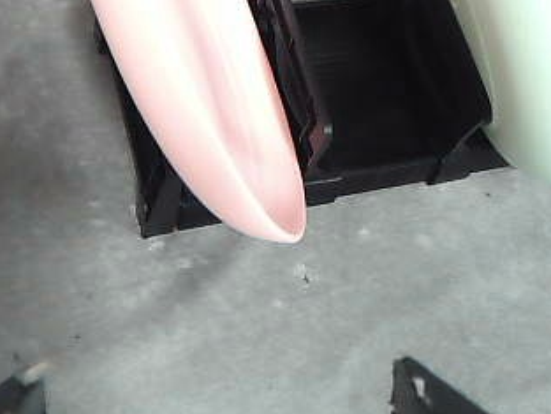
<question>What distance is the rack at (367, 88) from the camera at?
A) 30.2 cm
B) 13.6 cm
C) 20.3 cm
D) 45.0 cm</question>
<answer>D</answer>
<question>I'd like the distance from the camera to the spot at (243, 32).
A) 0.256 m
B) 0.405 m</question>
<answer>B</answer>
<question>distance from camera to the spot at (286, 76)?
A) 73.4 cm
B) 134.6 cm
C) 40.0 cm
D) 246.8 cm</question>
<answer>C</answer>
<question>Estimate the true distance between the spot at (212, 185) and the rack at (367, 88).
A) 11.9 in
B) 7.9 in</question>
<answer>B</answer>
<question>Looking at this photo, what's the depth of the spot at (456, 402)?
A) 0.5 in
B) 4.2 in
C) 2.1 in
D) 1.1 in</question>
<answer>B</answer>
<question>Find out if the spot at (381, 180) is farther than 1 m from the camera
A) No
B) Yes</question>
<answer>A</answer>
